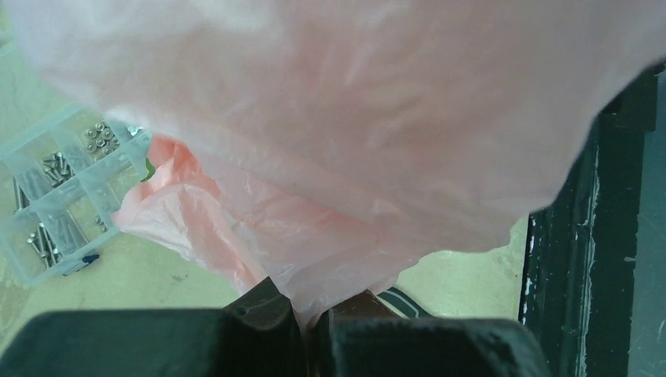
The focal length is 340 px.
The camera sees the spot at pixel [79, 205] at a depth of 36.4 centimetres.
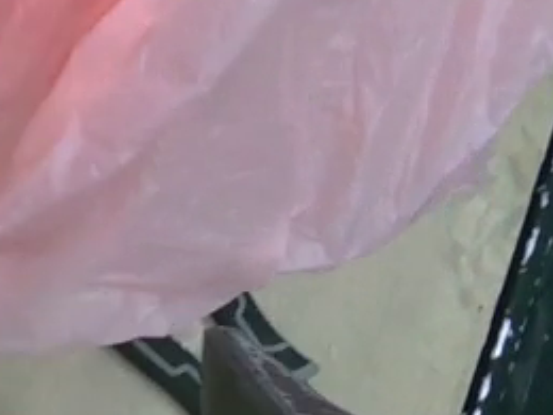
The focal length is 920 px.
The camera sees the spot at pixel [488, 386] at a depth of 41.3 centimetres.
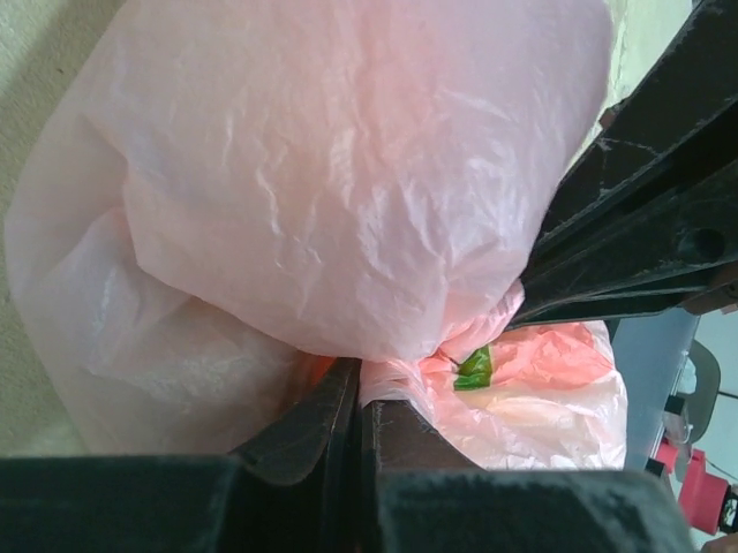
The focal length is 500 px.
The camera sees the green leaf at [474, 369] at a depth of 15.6 centimetres.
